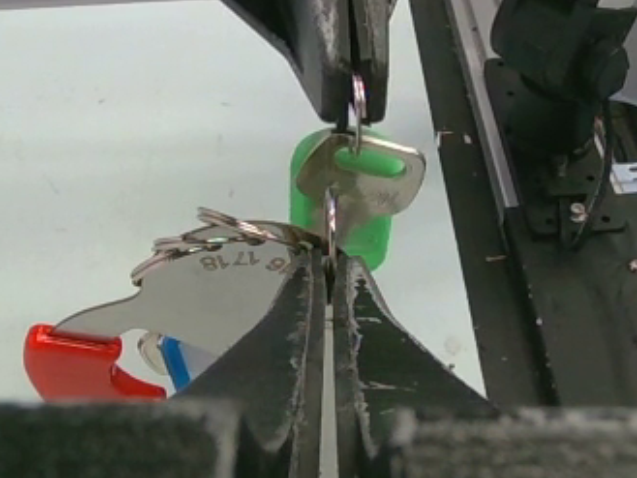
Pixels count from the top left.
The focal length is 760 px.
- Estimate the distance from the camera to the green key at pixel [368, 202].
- It's roughly 16.1 cm from the lens.
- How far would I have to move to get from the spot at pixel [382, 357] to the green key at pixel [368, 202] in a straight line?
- About 6.9 cm, straight-line.
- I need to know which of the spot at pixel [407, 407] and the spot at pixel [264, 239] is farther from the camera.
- The spot at pixel [264, 239] is further.
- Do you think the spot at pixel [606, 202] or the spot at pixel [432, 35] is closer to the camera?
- It looks like the spot at pixel [606, 202] is nearer.
